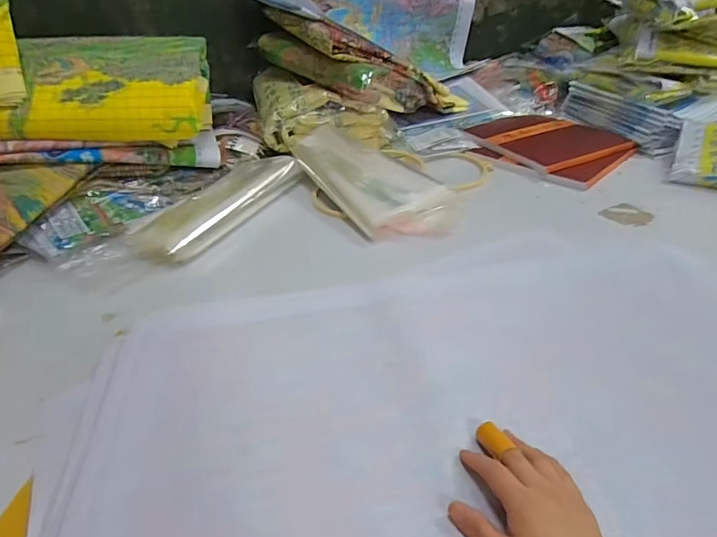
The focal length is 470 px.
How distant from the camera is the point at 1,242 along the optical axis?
76.6 cm

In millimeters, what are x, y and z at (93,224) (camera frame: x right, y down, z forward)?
(-482, -79, 855)

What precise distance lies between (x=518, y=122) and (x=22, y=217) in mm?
1037

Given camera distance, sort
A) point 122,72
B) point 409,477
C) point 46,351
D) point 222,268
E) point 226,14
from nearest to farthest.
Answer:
point 409,477, point 46,351, point 222,268, point 122,72, point 226,14

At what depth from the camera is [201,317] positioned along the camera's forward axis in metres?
0.667

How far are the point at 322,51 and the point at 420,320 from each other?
60.6 centimetres

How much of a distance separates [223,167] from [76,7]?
0.478 meters

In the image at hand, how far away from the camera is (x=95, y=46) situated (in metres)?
0.922

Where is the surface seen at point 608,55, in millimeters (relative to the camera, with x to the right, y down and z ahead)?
(628, -536, 1180)

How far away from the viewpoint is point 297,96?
1000 millimetres

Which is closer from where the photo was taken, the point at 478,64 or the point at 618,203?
the point at 618,203

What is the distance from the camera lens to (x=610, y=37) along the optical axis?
4.084 ft

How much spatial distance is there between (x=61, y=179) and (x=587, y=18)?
1.443 meters

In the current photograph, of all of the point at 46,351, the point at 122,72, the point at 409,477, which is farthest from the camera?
the point at 122,72

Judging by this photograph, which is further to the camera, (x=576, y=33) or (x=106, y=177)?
(x=576, y=33)

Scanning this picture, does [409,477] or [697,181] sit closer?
[409,477]

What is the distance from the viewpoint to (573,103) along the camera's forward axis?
3.788 feet

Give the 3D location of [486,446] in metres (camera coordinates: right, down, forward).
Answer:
(0.123, 0.172, 0.454)

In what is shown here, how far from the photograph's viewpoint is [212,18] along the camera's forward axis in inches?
43.96

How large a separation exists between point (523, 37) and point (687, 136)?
2.014 feet

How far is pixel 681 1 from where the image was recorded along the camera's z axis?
0.965 m

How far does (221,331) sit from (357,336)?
0.185 metres

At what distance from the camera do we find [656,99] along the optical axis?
1002 millimetres
